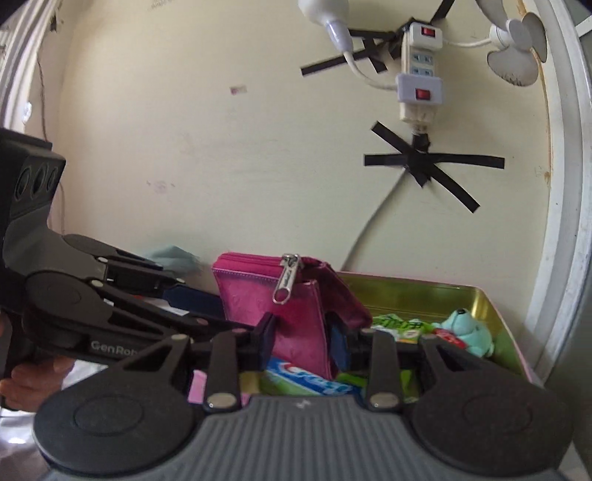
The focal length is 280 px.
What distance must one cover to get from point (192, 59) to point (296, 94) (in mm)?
253

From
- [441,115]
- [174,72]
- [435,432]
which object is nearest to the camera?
[435,432]

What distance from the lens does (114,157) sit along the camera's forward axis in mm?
541

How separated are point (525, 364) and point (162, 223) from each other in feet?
2.121

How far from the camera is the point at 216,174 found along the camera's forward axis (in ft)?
1.565

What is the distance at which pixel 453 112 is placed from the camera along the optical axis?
0.340 metres

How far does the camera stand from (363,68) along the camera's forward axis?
36.0 centimetres

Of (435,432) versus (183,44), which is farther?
(183,44)

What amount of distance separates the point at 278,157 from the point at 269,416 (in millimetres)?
436

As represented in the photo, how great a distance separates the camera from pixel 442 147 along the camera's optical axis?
0.362m

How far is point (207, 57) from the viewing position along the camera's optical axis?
0.415 m

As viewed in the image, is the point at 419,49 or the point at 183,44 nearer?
the point at 419,49

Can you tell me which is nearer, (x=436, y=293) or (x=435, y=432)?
(x=435, y=432)

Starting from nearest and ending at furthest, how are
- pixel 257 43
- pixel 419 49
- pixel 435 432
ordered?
pixel 435 432 < pixel 419 49 < pixel 257 43

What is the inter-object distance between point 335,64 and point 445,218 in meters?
0.305

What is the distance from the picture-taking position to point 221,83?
1.394ft

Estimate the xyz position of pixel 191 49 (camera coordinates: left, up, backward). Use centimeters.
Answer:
(22.7, 42.6, -41.6)

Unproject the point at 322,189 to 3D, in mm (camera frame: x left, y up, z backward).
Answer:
(-32, 107, -433)

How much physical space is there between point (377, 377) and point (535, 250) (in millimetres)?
478

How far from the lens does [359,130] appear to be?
0.390 m

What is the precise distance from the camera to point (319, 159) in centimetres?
42.1

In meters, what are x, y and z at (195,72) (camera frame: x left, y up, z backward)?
(0.211, 0.365, -0.430)

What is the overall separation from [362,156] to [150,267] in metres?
0.337
